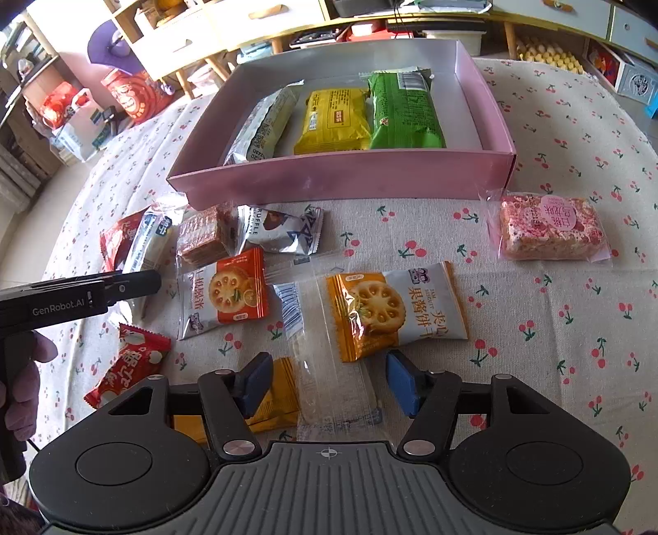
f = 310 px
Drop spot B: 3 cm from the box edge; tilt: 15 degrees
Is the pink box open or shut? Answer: Open
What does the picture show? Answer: A black gripper is over a table with a cherry-patterned cloth, where wrapped snacks lie around a pink box holding a few more packets.
Estimate how far the small red packet @ 128,366 lies from the pink box @ 341,181 in the physical scene. (Unit: millimetres) Number only. Answer: 188
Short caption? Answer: Gripper above assorted packaged snacks
Compared with the pink bar @ 549,231, is the small red packet @ 128,366 farther from the camera? Reply YES or NO. Answer: YES
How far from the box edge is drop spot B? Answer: Drop spot B is 3 cm from the box edge.
